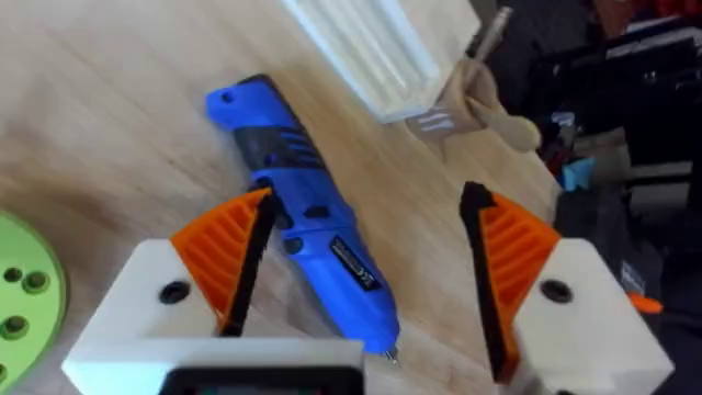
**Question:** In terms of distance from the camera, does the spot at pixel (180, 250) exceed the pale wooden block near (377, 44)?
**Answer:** No.

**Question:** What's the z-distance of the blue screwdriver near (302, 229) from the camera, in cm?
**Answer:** 24.7 centimeters.

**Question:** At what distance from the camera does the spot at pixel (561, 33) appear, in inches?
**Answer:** 106.2 inches.

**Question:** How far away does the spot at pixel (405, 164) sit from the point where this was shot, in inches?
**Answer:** 14.4 inches.

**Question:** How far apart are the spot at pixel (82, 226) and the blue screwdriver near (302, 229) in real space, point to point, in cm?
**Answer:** 11.5 centimeters.

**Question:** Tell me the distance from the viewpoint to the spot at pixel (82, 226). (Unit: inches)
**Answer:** 8.1 inches.

